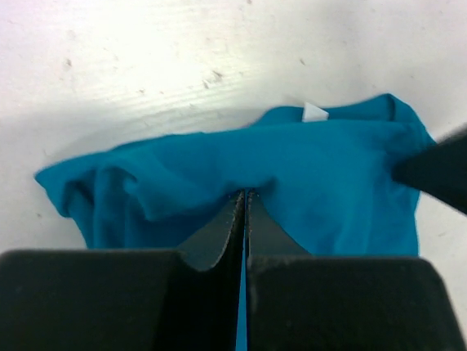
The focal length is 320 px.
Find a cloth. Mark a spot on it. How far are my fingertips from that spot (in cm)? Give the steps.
Where the fingertips would meet: pixel (243, 210), depth ≈ 14.8 cm
Cloth: pixel (147, 193), depth ≈ 14.4 cm
Forward = object depth - fingertip depth = 14.4 - 14.8 = -0.4 cm
Right of the fingertips ≈ -4.3 cm
Down from the fingertips ≈ -0.8 cm
Total distance = sqrt(forward^2 + right^2 + down^2) = sqrt((-0.4)^2 + (-4.3)^2 + (-0.8)^2) = 4.4 cm
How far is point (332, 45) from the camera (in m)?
0.216
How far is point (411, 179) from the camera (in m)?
0.207
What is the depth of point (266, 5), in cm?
19.1
